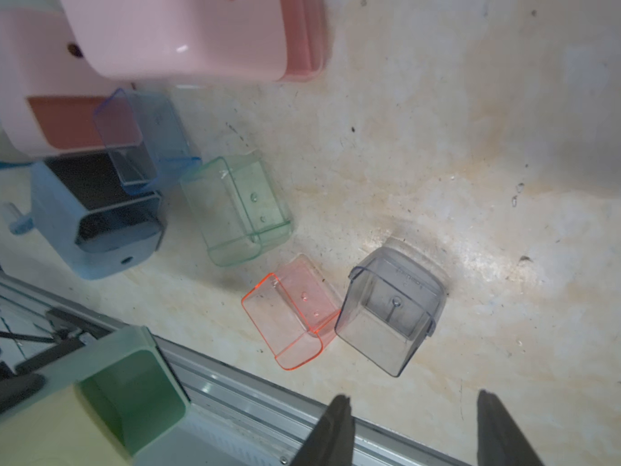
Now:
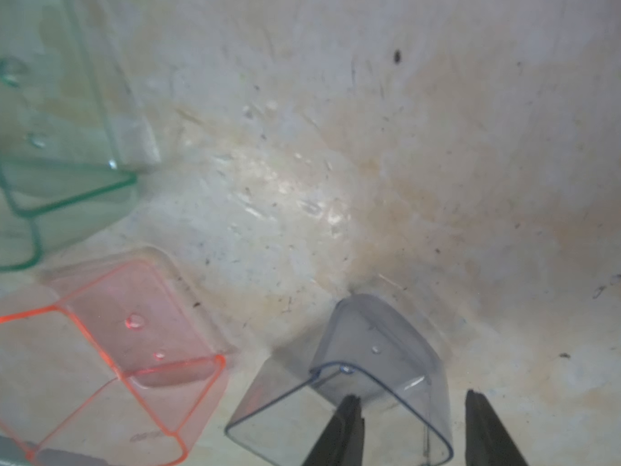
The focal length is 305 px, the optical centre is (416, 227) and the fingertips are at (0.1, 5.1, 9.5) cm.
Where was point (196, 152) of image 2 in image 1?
[305, 203]
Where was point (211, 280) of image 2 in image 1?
[324, 264]
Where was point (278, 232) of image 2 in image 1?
[341, 228]
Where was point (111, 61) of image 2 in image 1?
[275, 180]
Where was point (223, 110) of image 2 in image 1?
[308, 181]
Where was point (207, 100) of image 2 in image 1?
[302, 180]
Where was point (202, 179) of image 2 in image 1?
[309, 214]
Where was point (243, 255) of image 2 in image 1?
[332, 246]
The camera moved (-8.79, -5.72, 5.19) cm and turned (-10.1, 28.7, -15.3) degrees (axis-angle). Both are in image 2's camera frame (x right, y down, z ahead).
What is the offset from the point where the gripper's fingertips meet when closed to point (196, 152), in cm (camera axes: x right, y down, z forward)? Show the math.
In image 1: (305, 203)
Lens distortion: small
Corrected for the turn = (305, 203) rotated by (10.1, -28.7, 15.3) degrees = (85, 55)
Shift in x = 85 - 196 = -111 px
Pixels from centre = 85 - 416 = -331 px
Depth = (focal length * move right - pixels from centre * move ahead) / shift = (305 * (-8.79) - (-331) * 5.19) / (-111) = (-2680.95 - (-1717.89)) / (-111) = -963.06 / (-111) = 8.7 cm
Right of the camera = (x - centre x) * depth / focal length = (196 - 416) * 8.7 / 305 = -6.3 cm
Down from the camera = (y - centre y) * depth / focal length = (152 - 227) * 8.7 / 305 = -2.1 cm
Offset = (right, down, depth) - fingertips = (-6.3, -2.1, 8.7) - (0.1, 5.1, 9.5) = (-6.4, -7.2, -0.8) cm
If I closed now, would that point be between the fingertips? no
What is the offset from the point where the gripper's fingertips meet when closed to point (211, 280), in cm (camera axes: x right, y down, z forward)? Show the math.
In image 1: (324, 264)
Lens distortion: small
Corrected for the turn = (324, 264) rotated by (10.1, -28.7, 15.3) degrees = (105, 152)
Shift in y = 152 - 280 = -128 px
Pixels from centre = 152 - 227 = -75 px
Depth = (focal length * move down - pixels from centre * move ahead) / shift = (305 * (-5.72) - (-75) * 5.19) / (-128) = (-1744.6 - (-389.25)) / (-128) = -1355.35 / (-128) = 10.6 cm
Right of the camera = (x - centre x) * depth / focal length = (211 - 416) * 10.6 / 305 = -7.1 cm
Down from the camera = (y - centre y) * depth / focal length = (280 - 227) * 10.6 / 305 = 1.8 cm
Offset = (right, down, depth) - fingertips = (-7.1, 1.8, 10.6) - (0.1, 5.1, 9.5) = (-7.2, -3.3, 1.1) cm
If I closed now, would that point be between the fingertips? no
